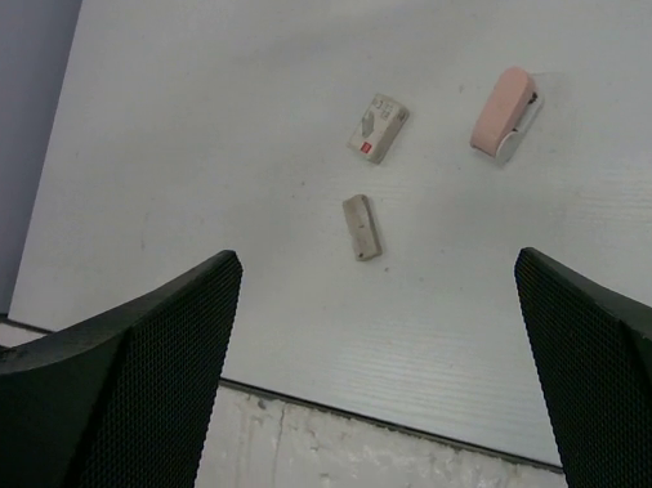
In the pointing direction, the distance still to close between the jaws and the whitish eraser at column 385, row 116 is 9.5 inches.
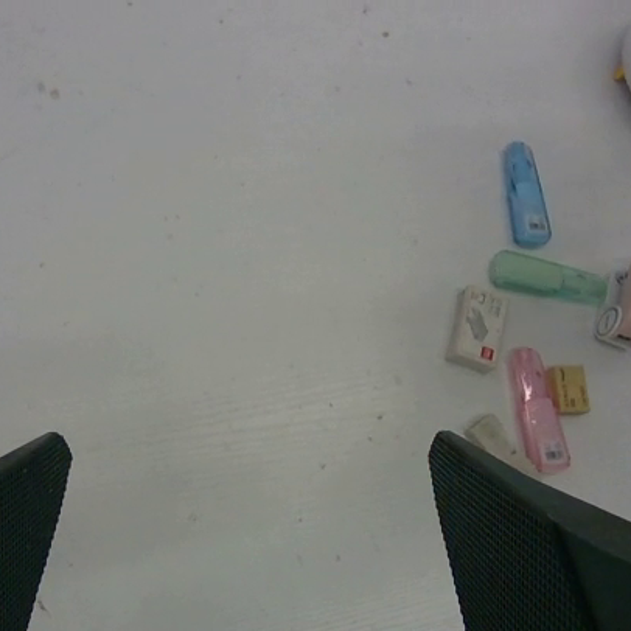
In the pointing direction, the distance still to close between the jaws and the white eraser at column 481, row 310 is 8.8 inches.
